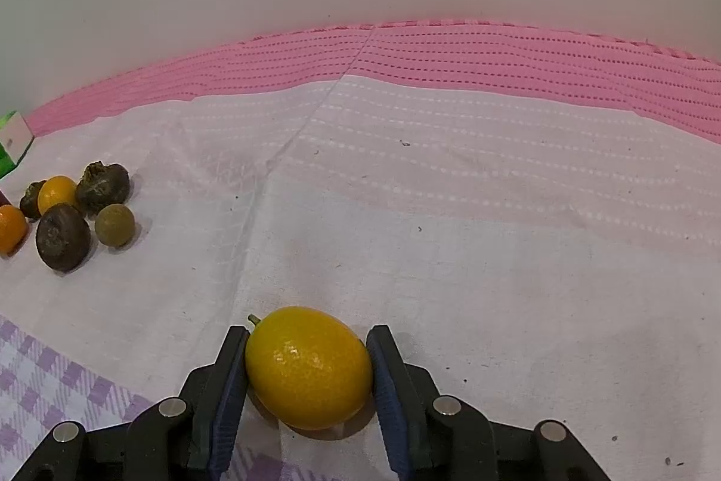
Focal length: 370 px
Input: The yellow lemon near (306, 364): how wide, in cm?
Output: My estimate is 3 centimetres.
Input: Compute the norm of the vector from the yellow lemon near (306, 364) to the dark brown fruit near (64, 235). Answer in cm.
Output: Best guess: 18 centimetres.
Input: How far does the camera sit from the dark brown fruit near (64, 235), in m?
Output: Looks like 0.19 metres.
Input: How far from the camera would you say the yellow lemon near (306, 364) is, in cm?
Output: Close to 9 centimetres.
